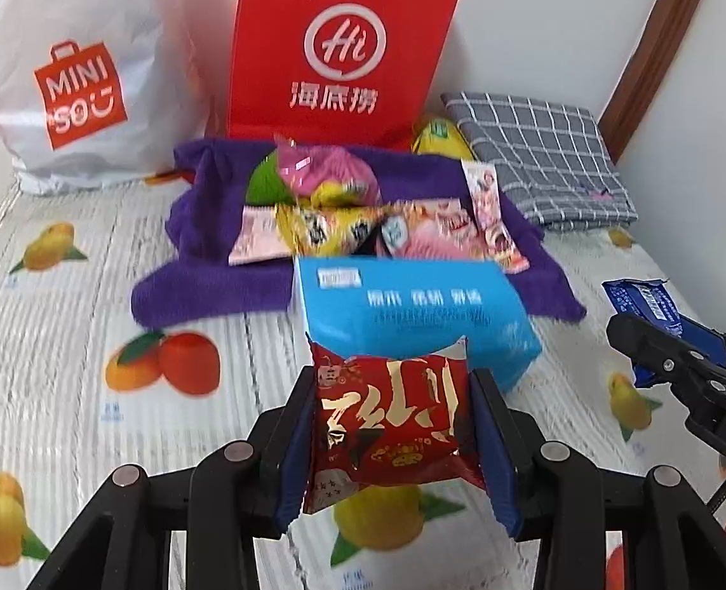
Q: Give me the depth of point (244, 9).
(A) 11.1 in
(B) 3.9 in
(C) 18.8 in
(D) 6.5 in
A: A
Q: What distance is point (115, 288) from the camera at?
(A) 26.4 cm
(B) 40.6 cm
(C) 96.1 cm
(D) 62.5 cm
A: A
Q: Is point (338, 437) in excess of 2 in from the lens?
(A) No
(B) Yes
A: B
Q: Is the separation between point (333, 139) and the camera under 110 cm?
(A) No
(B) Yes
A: B
